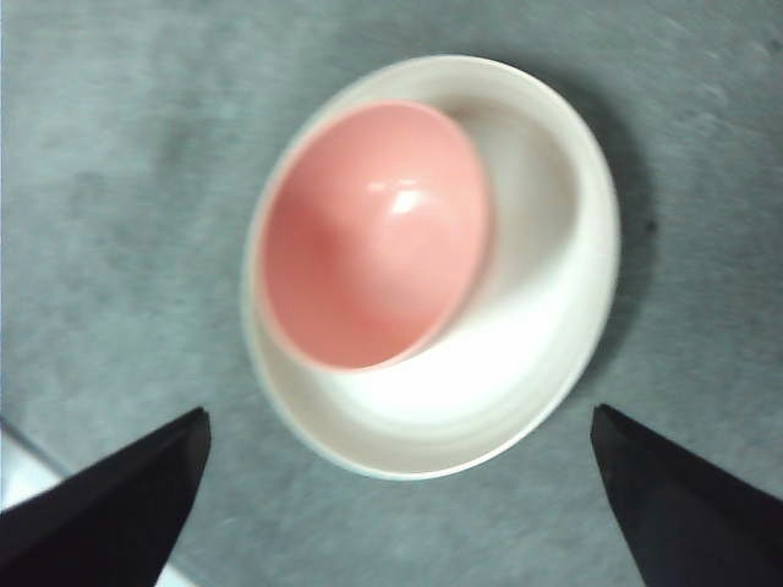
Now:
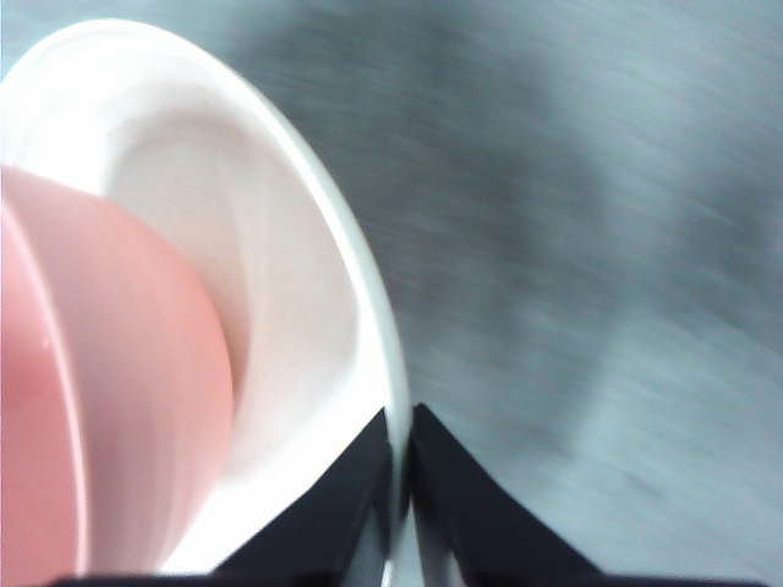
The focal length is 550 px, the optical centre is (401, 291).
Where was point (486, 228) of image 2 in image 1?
[552, 80]
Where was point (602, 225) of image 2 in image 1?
[629, 68]
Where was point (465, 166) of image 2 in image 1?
[540, 44]
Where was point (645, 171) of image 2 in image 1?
[657, 33]
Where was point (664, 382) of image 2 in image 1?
[666, 157]
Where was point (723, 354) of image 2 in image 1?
[703, 133]
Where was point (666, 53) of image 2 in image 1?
out of view
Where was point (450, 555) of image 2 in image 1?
on the gripper
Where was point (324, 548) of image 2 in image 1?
on the gripper
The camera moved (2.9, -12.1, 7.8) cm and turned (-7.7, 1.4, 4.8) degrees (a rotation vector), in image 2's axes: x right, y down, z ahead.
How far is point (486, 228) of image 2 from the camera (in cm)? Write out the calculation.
Match in image 1: (552, 80)
Lens distortion: small
Without the rotation = (552, 80) rotated by (7.7, -1.4, -4.8) degrees = (525, -21)
Disparity in y = -21 - 228 = -249 px
Pixels from centre = -21 - 291 = -312 px
Depth = (focal length · move down - pixels from centre · move ahead) / disparity = (550 · (-12.1) - (-312) · 7.8) / (-249) = (-6655 - (-2433.6)) / (-249) = -4221.4 / (-249) = 17.0 cm
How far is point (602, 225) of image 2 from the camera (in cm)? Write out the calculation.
Match in image 1: (629, 68)
Lens distortion: small
Without the rotation = (629, 68) rotated by (7.7, -1.4, -4.8) degrees = (605, -40)
Disparity in y = -40 - 225 = -265 px
Pixels from centre = -40 - 291 = -331 px
Depth = (focal length · move down - pixels from centre · move ahead) / disparity = (550 · (-12.1) - (-331) · 7.8) / (-265) = (-6655 - (-2581.8)) / (-265) = -4073.2 / (-265) = 15.4 cm
